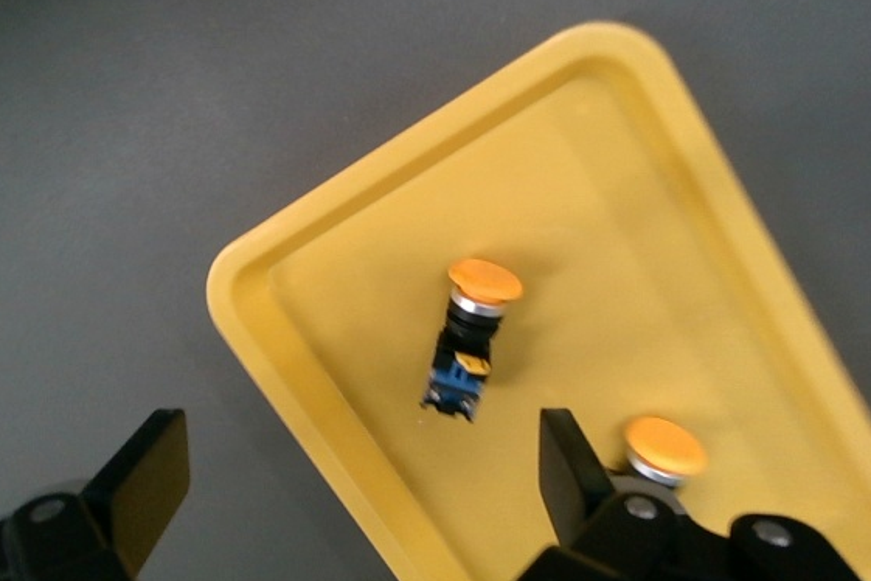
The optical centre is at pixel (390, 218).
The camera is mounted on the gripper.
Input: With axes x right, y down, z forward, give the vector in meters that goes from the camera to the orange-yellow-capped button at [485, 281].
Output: [0.047, 0.032, 0.303]
